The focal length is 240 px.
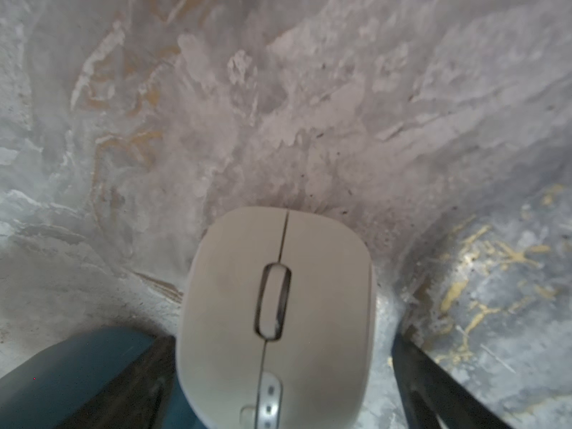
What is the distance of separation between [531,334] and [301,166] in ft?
0.302

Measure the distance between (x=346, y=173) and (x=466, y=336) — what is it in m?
0.070

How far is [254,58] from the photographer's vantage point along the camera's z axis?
7.4cm

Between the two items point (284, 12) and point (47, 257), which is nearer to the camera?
point (284, 12)

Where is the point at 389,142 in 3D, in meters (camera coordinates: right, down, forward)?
(0.031, -0.020, 0.072)

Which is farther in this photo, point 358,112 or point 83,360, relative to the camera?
point 83,360

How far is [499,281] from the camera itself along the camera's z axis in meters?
0.077

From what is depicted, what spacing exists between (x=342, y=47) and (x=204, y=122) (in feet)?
0.164

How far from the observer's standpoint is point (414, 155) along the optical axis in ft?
0.233

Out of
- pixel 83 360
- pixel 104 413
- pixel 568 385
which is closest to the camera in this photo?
pixel 104 413

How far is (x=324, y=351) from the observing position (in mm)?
65

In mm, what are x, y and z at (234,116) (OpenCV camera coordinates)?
(-18, -31, 82)

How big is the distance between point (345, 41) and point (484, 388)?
0.407 feet

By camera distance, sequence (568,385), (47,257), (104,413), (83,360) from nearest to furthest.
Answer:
(104,413), (568,385), (83,360), (47,257)

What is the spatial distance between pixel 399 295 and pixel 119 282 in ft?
0.455

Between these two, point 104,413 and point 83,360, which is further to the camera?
point 83,360

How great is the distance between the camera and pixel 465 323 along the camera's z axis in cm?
8.5

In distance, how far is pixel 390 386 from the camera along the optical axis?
105 mm

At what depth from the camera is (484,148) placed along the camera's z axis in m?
0.066

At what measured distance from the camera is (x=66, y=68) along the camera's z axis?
93 mm

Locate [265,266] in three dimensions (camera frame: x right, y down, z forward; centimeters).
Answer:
(-0.6, 1.4, 6.8)

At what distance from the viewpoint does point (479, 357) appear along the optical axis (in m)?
0.088
